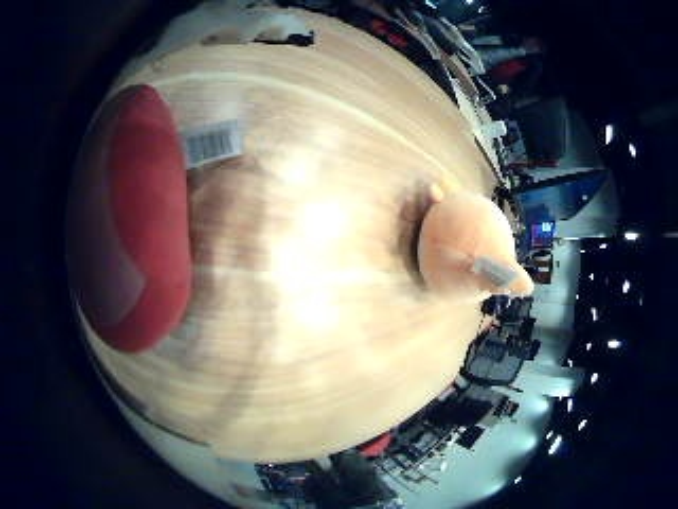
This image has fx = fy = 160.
Compare the depth of the spot at pixel (376,183) and the spot at pixel (471,215); which is closer to the camera?
Answer:
The spot at pixel (471,215) is closer.
quick q: the spot at pixel (471,113) under 1000mm from the cam? True or false?
Answer:
true
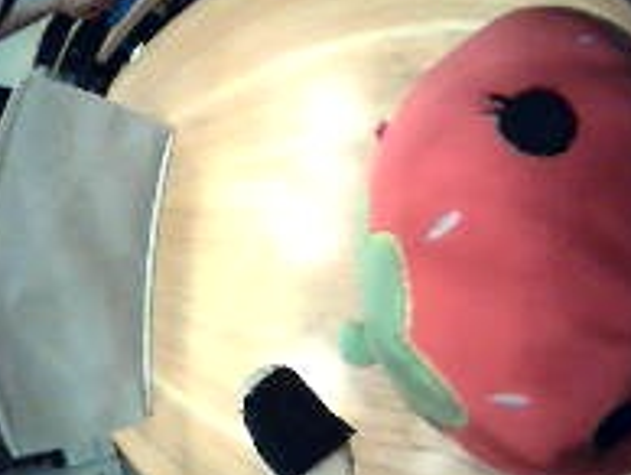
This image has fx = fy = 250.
quick q: the spot at pixel (125,271) under 400mm from the cam? True or false?
Answer:
true
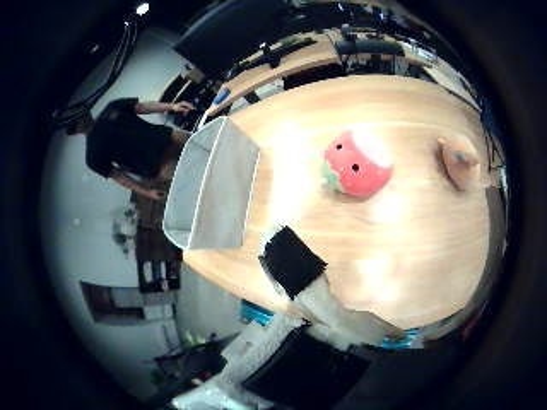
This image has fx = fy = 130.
quick q: the grey container at pixel (214,180) under 110mm from the cam? True or false?
Answer:
false
